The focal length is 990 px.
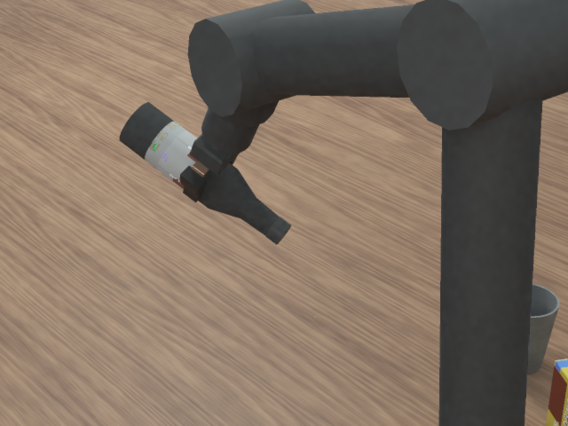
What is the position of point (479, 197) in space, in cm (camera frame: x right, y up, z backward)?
(15.2, 1.2, -77.7)

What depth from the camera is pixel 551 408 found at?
45.69 inches

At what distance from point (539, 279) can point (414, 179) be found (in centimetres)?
36.9

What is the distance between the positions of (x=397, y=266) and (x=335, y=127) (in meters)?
0.542

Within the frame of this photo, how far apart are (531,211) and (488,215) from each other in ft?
0.127

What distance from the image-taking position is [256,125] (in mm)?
1083

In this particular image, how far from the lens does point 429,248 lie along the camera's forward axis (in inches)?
62.72

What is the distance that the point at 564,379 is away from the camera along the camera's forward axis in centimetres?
111.5

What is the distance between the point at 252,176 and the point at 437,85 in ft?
3.612

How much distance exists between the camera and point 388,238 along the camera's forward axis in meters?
1.625

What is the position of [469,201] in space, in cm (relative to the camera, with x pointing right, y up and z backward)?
(14.5, 0.9, -78.3)

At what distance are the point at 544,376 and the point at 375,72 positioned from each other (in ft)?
2.100

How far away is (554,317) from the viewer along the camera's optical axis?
1267 millimetres

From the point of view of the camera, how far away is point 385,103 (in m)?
2.124

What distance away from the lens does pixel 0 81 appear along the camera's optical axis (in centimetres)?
228.8

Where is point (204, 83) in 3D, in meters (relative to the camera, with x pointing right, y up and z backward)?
(-0.081, 0.132, -1.016)

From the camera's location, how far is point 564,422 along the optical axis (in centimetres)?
112.8
